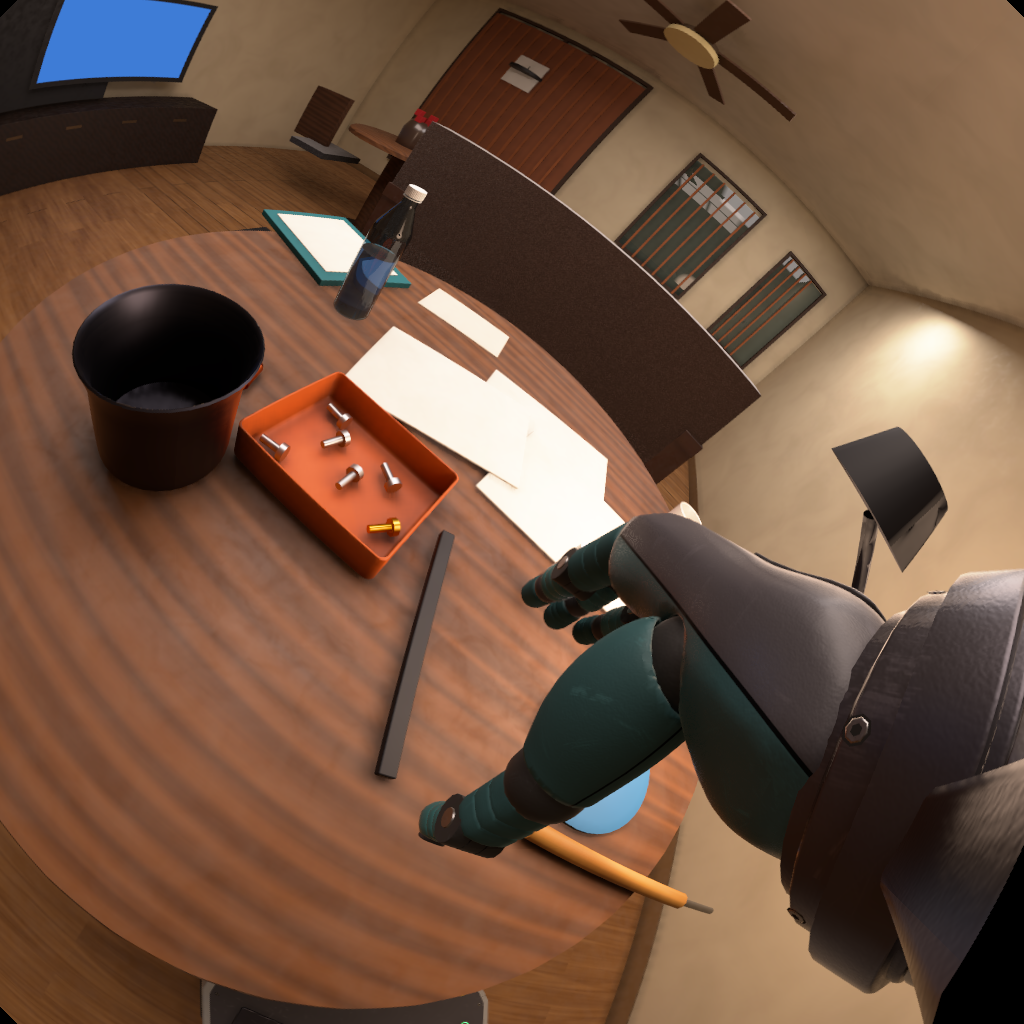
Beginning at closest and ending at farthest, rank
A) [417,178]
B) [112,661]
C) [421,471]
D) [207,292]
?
[112,661], [207,292], [421,471], [417,178]

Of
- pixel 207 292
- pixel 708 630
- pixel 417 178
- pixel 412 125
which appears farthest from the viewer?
pixel 412 125

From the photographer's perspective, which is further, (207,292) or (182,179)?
(182,179)

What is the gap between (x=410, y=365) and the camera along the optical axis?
0.69 meters

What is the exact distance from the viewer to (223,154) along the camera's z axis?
7.496ft

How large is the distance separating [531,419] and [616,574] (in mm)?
755

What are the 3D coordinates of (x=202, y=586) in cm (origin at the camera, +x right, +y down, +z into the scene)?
(-28.5, 6.9, 32.0)

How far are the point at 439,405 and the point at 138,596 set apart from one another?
51.9 centimetres

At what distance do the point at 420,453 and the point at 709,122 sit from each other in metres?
4.49

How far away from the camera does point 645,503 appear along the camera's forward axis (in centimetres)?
95.6

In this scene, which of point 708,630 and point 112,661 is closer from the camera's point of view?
point 708,630

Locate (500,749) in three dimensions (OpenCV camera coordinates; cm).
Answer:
(-1.2, 25.5, 41.3)

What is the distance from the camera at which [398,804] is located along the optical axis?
0.32 m

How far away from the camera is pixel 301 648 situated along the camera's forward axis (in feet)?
1.16

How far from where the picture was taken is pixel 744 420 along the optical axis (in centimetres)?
350.1

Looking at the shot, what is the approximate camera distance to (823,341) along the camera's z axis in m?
3.01

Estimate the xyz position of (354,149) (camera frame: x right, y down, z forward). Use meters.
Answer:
(-1.888, -4.346, 3.604)

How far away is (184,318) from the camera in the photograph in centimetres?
33.5

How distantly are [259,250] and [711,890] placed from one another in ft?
7.17

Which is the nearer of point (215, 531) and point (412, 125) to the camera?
point (215, 531)

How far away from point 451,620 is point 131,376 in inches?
18.73

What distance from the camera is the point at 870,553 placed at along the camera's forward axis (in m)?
0.41

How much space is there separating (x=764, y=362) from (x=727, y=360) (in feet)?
8.54
